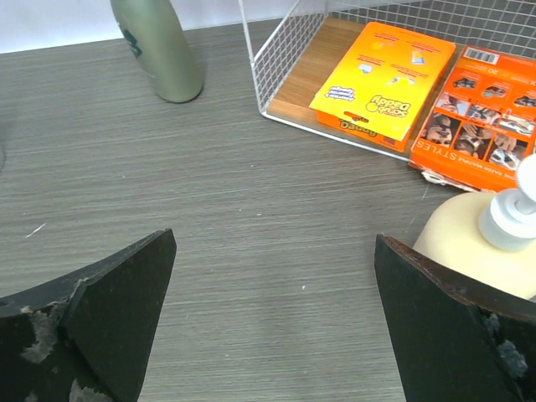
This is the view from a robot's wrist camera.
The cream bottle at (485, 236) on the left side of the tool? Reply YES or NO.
NO
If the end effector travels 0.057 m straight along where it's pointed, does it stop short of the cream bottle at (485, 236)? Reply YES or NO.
NO
